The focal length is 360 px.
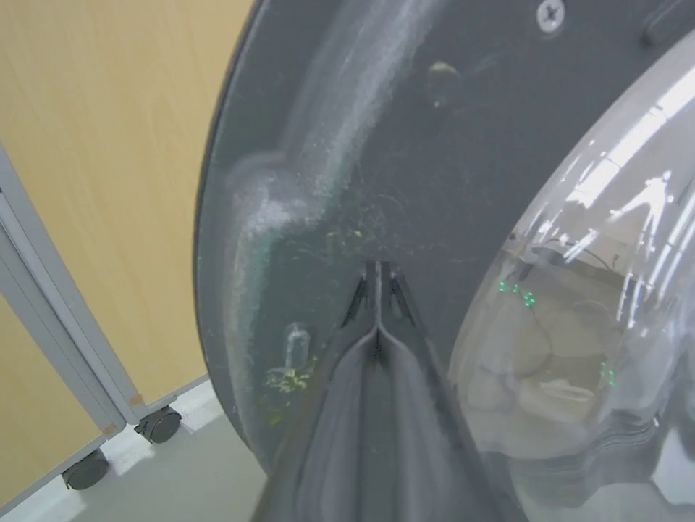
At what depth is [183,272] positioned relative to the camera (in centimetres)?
62.8

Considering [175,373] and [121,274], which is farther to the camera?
[175,373]

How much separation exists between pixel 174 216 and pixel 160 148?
106 mm

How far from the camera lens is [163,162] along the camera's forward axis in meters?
0.551

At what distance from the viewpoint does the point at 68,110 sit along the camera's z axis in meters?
0.461

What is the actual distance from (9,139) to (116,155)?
0.366 feet

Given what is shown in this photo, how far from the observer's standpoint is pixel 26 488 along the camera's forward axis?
1.924ft

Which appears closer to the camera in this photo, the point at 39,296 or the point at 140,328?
the point at 39,296

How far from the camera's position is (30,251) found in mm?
489

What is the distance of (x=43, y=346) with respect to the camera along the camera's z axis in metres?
0.536

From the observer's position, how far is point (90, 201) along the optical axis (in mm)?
512

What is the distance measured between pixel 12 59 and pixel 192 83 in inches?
7.87

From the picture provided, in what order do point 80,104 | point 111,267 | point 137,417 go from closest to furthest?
point 80,104 < point 111,267 < point 137,417

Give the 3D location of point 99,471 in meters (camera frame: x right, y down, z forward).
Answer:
(-0.442, 0.376, 0.663)

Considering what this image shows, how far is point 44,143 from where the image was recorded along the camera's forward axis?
1.505 ft

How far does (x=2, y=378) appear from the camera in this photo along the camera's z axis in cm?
51.4

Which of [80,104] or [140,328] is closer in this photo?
[80,104]

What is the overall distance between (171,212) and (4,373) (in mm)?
311

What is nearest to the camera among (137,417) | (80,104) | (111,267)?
(80,104)

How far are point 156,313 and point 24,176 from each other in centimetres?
26.8

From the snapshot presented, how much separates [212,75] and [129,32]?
0.113m

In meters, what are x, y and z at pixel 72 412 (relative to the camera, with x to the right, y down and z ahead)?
(-0.438, 0.241, 0.595)

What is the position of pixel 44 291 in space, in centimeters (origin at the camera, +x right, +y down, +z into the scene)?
(-41.6, 4.1, 51.5)
